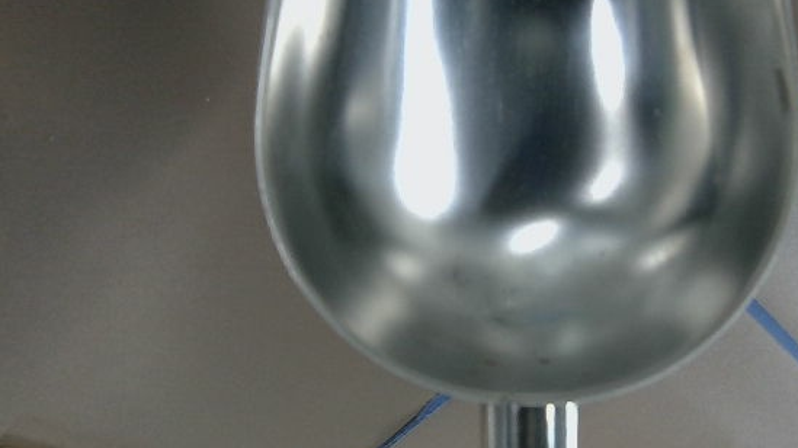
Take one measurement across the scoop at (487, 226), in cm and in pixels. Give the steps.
Actual size ~ 11.0 cm
Endpoints: (271, 226), (781, 226)
Size in the image = 781 - 271 = 510 px
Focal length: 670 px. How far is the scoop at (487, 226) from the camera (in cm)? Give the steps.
Distance from the camera = focal length * actual size / size in the image = 670 * 11.0 / 510 = 14.5 cm
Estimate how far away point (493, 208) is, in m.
0.145
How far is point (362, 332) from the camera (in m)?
0.129
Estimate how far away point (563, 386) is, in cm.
12.0
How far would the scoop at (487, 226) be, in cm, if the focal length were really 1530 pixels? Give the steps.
Distance from the camera = focal length * actual size / size in the image = 1530 * 11.0 / 510 = 33.0 cm
